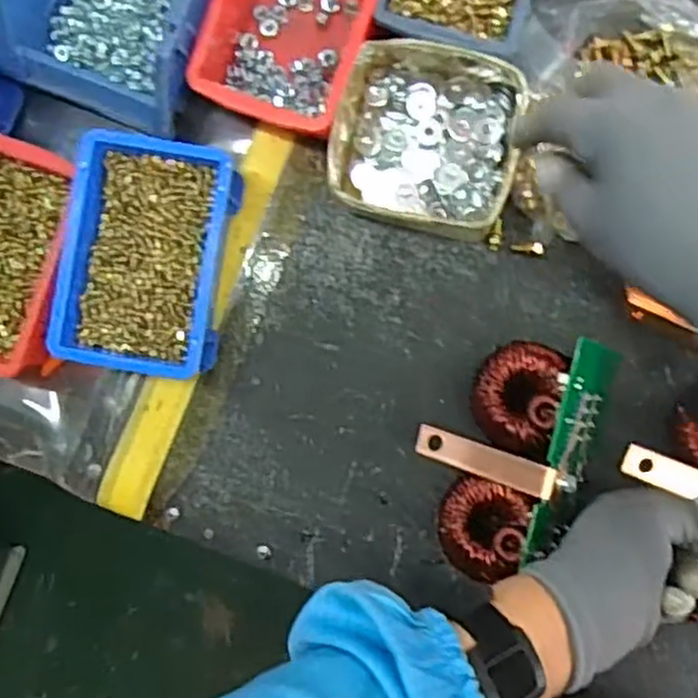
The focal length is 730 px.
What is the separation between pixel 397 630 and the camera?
0.323m

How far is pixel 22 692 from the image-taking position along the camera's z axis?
126.6cm

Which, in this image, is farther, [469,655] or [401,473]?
[401,473]

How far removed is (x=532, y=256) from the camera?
490 mm

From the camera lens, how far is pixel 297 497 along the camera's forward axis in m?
0.508

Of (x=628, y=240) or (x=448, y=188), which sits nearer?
(x=628, y=240)

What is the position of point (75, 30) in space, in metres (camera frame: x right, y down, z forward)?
(-0.189, -0.221, 0.505)

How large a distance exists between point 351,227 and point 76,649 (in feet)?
3.543

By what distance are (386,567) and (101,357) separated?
0.234 metres

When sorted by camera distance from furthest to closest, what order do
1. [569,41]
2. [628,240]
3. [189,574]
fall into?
1. [189,574]
2. [569,41]
3. [628,240]

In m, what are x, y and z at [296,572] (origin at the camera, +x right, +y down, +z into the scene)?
(-0.035, 0.152, 0.503)

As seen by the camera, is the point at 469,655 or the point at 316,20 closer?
the point at 469,655

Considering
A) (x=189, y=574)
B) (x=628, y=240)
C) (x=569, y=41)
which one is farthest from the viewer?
(x=189, y=574)

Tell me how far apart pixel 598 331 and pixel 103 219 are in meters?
0.339

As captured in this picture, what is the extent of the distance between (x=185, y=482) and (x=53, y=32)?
323mm

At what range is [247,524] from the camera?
0.507 metres

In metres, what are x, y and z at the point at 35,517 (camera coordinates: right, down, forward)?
(-0.526, 0.282, 1.252)

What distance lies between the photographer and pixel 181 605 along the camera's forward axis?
1.263m

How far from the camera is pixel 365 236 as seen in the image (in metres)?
0.505

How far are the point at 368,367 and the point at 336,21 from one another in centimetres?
23.9

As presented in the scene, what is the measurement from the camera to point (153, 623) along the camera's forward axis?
126.6cm

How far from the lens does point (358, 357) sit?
0.506m

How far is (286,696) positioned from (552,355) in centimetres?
25.5
